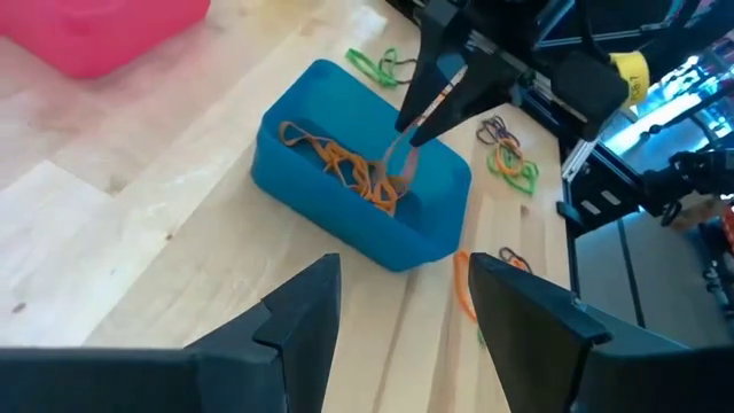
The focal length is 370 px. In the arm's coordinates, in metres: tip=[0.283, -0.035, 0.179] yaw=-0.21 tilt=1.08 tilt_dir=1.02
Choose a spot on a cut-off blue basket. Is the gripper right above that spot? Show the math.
Cut-off blue basket: pixel (329, 103)
Spot straight below the gripper: (235, 386)
Error right in the image: about 0.027 m
Error up in the image: about 0.255 m
Image right, in the arm's axes = (cos(yaw), sin(yaw)) = (cos(-0.21), sin(-0.21)) = (0.978, -0.208)
Image up, in the arm's axes = (-sin(yaw), cos(yaw)) = (0.208, 0.978)
Move = error right * image right + error up * image up = 0.027 * (0.978, -0.208) + 0.255 * (0.208, 0.978) = (0.079, 0.244) m
Target = tip + move = (0.283, -0.035) + (0.079, 0.244) = (0.362, 0.209) m
Distance to move = sqrt(0.079^2 + 0.244^2) = 0.256 m
Lined up (within 0.02 m)? 0.256 >= 0.02, so no
